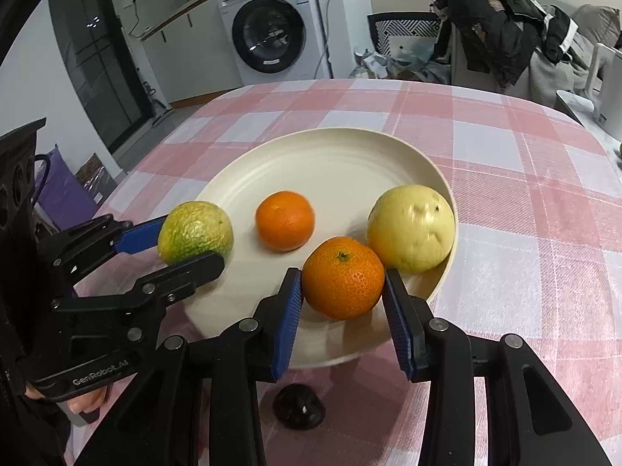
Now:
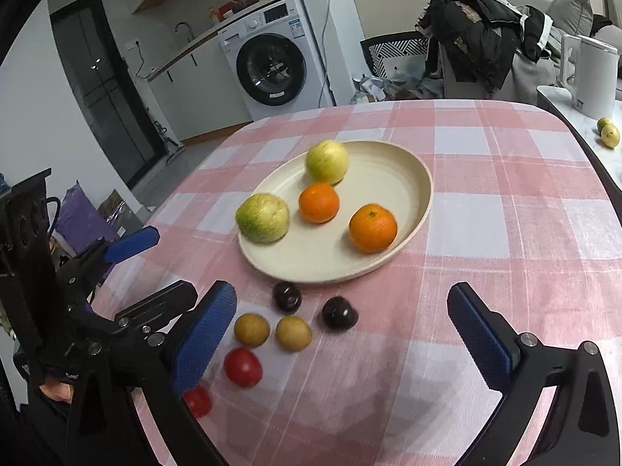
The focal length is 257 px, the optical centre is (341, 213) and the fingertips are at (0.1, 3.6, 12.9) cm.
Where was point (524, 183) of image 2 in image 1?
[564, 221]
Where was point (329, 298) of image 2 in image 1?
[284, 386]
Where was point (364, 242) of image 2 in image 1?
[331, 302]
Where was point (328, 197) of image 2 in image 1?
[297, 214]
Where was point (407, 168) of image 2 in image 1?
[415, 177]
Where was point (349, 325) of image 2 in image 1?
[310, 426]
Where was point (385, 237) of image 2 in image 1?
[365, 296]
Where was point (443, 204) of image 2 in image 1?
[464, 242]
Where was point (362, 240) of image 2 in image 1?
[327, 299]
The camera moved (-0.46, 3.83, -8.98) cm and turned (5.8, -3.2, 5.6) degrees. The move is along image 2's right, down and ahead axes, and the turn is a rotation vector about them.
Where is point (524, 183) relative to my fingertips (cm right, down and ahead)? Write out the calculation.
In image 1: (564, 221)
Lens distortion: too large to triangulate
Depth by eye ≈ 24.1 cm
Right of the camera ≈ 21.3 cm
Down from the camera ≈ -3.4 cm
From the fingertips = (right, down, depth) - fingertips = (21.3, -3.4, 24.1) - (0.1, 3.6, 12.9) = (21.2, -7.0, 11.2) cm
If I closed now, would that point be between the fingertips? no
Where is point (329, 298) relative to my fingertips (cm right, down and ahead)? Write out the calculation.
In image 1: (284, 386)
Lens distortion: too large to triangulate
Depth by eye ≈ 19.3 cm
Right of the camera ≈ -0.9 cm
Down from the camera ≈ 6.7 cm
From the fingertips = (right, down, depth) - fingertips = (-0.9, 6.7, 19.3) - (0.1, 3.6, 12.9) = (-1.0, 3.1, 6.4) cm
If I closed now, would that point be between the fingertips? no
